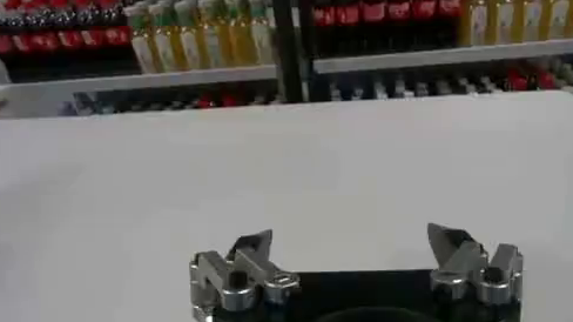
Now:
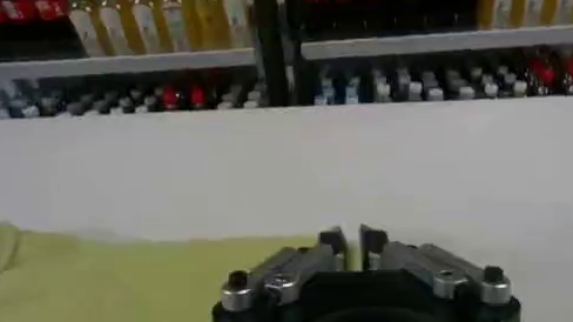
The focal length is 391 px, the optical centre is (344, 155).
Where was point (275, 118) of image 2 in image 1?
[292, 110]
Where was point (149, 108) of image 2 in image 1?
hidden
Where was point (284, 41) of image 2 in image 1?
[300, 59]
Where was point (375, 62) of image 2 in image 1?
[376, 75]
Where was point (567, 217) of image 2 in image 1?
[464, 159]
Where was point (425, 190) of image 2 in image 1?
[383, 147]
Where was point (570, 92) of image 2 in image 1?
hidden
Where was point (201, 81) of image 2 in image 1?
[231, 92]
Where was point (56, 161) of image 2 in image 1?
[151, 137]
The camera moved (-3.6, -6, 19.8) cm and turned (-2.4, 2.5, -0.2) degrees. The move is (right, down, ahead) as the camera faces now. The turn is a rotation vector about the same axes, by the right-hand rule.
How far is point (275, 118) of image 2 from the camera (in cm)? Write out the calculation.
In image 1: (292, 110)
Lens distortion: small
Without the rotation = (292, 110) rotated by (2.4, -2.5, 0.2) degrees = (274, 93)
Shift in y = 93 − 118 = -25 px
Pixels from centre = 93 − 155 = -62 px
Depth = (focal length × move down − pixels from centre × move ahead) ÷ shift = (391 × (-6) − (-62) × 19.8) ÷ (-25) = (-2346 − (-1227.6)) ÷ (-25) = -1118.4 ÷ (-25) = 44.7 cm
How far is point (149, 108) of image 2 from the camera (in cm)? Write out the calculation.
In image 1: hidden, so can't triangulate
Depth by eye ≈ 104.0 cm
